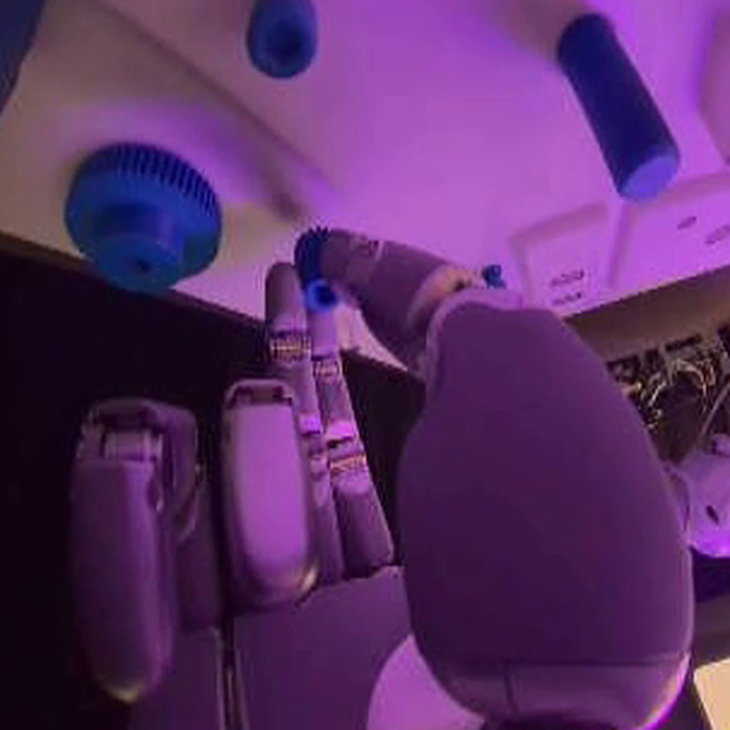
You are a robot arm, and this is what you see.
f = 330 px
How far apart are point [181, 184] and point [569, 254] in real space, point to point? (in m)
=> 0.190
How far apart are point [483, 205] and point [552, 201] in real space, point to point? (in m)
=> 0.035
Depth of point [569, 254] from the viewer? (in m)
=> 0.160
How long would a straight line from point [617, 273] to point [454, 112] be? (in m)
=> 0.184
